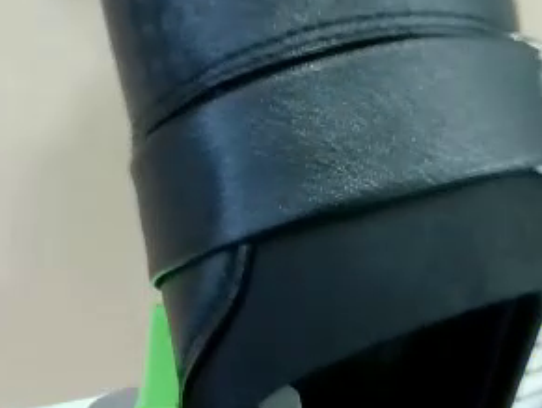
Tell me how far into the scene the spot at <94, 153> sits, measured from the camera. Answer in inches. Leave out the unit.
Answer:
15.7
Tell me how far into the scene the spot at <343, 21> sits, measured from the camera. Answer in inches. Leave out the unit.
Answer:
3.6
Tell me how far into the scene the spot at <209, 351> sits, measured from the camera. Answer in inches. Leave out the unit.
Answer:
3.8
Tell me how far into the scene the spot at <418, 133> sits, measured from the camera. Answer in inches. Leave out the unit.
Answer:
3.5
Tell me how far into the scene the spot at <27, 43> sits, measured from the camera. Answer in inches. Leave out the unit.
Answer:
14.6
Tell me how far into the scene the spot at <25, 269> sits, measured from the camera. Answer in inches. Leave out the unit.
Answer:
16.0
